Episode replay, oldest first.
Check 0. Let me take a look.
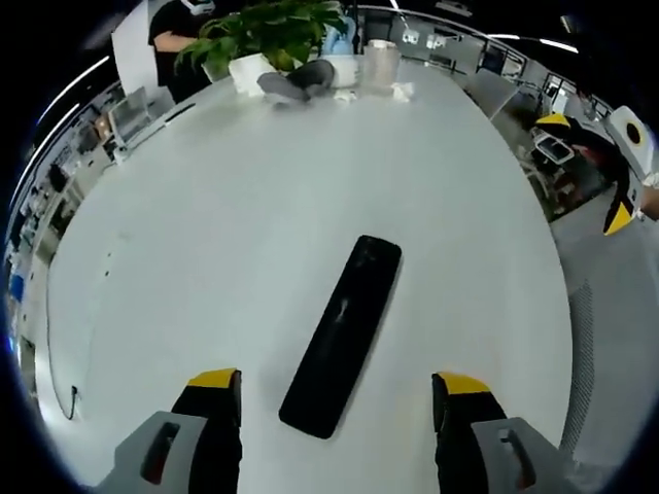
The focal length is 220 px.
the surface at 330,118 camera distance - 0.304 m
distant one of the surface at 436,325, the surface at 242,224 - the surface at 242,224
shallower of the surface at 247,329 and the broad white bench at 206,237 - the surface at 247,329
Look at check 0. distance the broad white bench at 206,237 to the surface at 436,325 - 0.226 m
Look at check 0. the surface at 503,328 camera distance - 0.149 m
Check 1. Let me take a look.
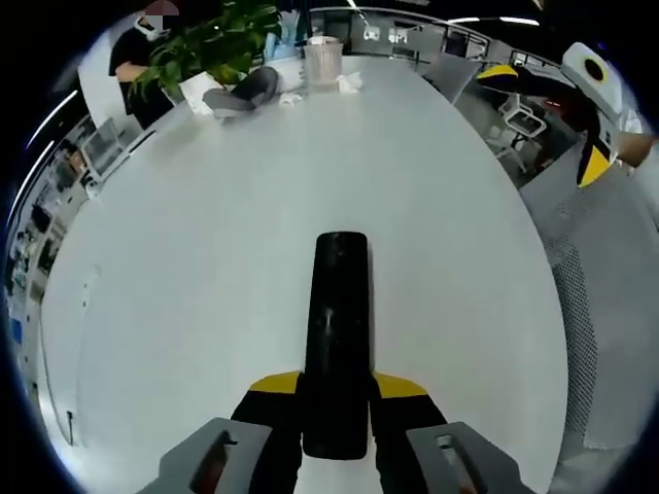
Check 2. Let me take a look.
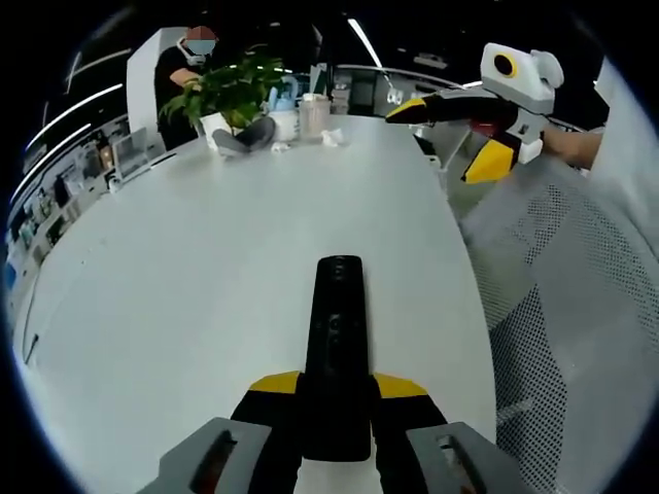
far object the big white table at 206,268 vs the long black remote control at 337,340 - the big white table
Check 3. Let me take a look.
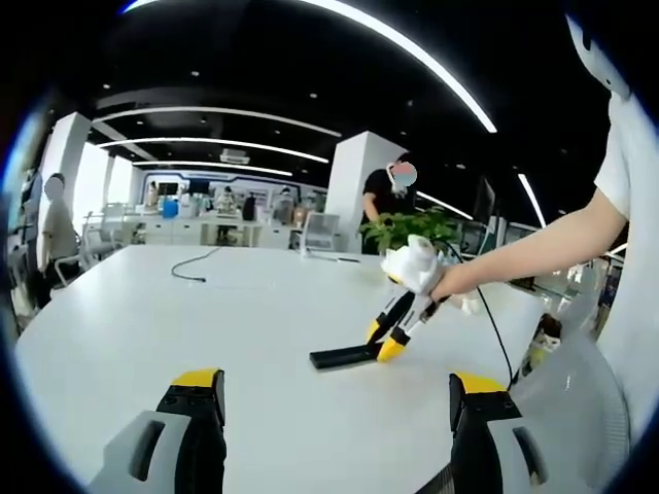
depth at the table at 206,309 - 0.392 m
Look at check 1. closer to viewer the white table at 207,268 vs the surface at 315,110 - the white table at 207,268
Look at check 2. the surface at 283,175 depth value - 0.350 m
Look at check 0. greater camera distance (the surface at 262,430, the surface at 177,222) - the surface at 177,222
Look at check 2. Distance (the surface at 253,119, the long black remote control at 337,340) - 0.601 m
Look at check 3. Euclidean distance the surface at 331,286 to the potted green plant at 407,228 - 0.357 m
